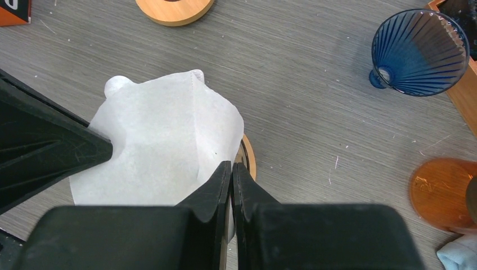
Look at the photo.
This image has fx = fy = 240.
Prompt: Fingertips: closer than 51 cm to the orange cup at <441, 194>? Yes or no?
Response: yes

